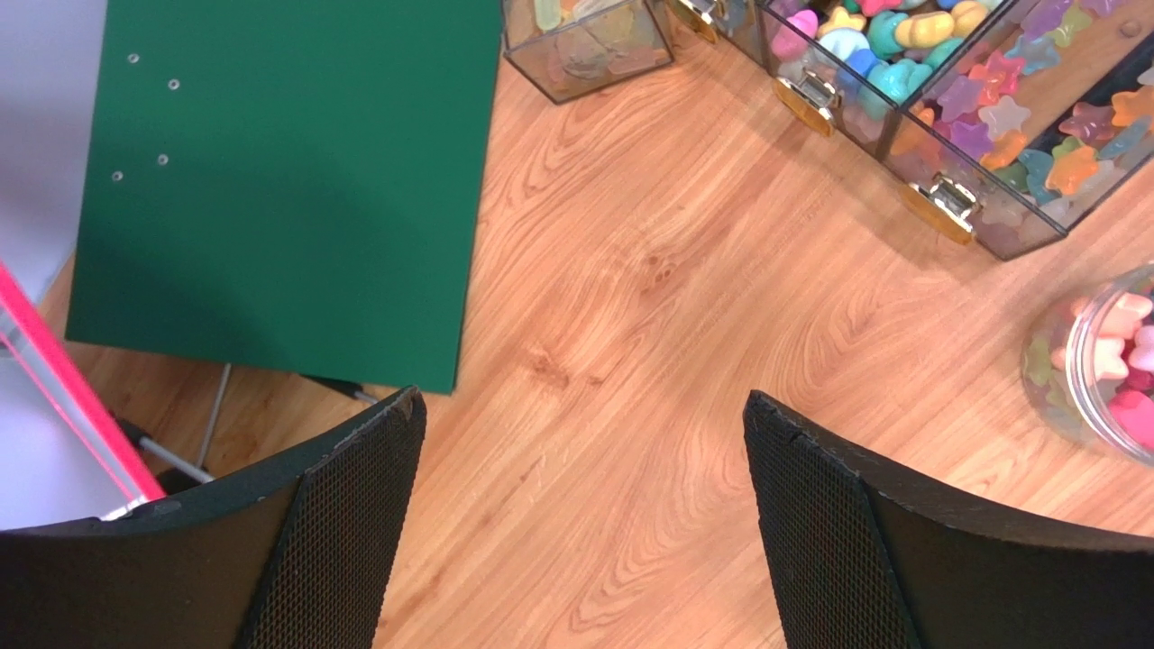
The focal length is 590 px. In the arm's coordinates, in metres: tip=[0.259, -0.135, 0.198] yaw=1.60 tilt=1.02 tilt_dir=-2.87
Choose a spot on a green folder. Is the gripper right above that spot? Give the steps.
Green folder: pixel (284, 177)
Where the gripper would land: (710, 396)
Offset right in the picture ≈ -0.276 m
Offset up in the picture ≈ 0.144 m
Picture right, in the arm's axes = (cos(yaw), sin(yaw)) = (cos(1.60), sin(1.60)) = (-0.029, 1.000)
Picture up, in the arm's axes = (-sin(yaw), cos(yaw)) = (-1.000, -0.029)
Move = offset right * picture right + offset up * picture up = -0.276 * (-0.029, 1.000) + 0.144 * (-1.000, -0.029) = (-0.136, -0.280) m
Target = tip + move = (0.259, -0.135) + (-0.136, -0.280) = (0.123, -0.415) m
Length of the move = sqrt((-0.136)^2 + (-0.280)^2) = 0.311 m
Lined up (within 0.02 m)? 0.311 >= 0.02, so no
